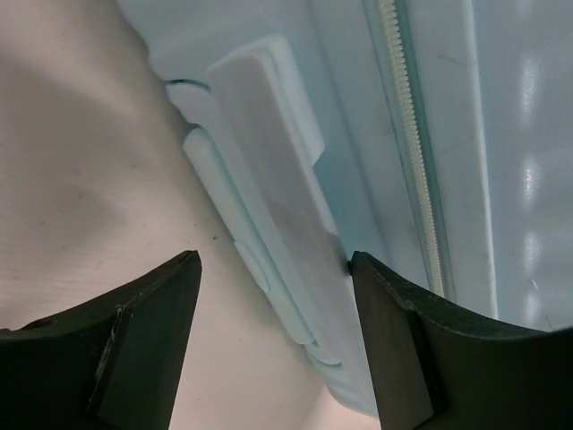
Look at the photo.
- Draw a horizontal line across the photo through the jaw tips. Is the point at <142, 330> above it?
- No.
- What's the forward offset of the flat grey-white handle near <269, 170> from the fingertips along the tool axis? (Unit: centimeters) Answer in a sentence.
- Looking down the gripper's axis, the fingertips are behind the flat grey-white handle near <269, 170> by 1.6cm.
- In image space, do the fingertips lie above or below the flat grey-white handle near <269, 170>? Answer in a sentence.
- The fingertips appear below the flat grey-white handle near <269, 170> in the frame.
